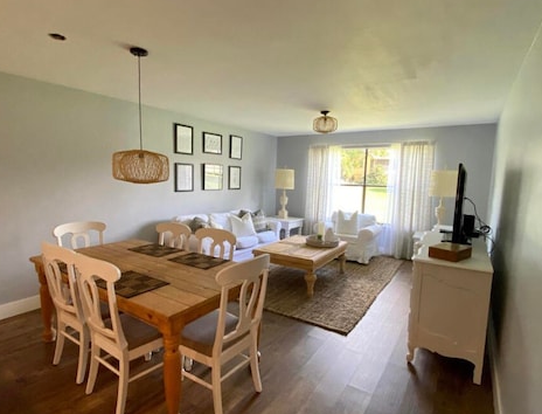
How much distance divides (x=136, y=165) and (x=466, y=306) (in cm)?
268

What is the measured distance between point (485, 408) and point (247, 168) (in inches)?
201

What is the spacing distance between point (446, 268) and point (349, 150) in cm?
434

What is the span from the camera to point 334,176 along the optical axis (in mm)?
6410

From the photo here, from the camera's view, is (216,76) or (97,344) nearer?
(97,344)

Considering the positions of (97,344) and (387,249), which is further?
(387,249)

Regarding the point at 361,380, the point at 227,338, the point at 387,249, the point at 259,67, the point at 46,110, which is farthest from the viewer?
the point at 387,249

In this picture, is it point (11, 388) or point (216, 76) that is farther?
point (216, 76)

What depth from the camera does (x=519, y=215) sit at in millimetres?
1934

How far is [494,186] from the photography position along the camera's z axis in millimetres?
4146

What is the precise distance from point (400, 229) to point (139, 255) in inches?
181

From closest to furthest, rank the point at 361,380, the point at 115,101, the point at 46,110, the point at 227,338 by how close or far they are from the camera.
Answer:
the point at 227,338 < the point at 361,380 < the point at 46,110 < the point at 115,101

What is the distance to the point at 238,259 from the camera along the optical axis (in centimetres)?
435

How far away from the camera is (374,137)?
5881 millimetres

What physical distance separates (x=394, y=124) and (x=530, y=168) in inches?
142

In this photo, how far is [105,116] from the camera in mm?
3750

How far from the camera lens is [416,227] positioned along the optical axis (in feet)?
18.1

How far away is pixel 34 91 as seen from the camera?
3114 millimetres

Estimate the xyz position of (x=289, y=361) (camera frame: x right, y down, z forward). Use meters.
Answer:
(0.14, 1.22, 2.37)

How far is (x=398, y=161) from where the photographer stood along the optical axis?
18.6 feet

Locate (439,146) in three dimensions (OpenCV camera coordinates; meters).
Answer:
(2.87, -1.01, 5.31)

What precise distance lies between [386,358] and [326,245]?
2032mm

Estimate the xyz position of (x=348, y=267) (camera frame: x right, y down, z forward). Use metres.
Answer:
(1.26, 0.99, 4.96)
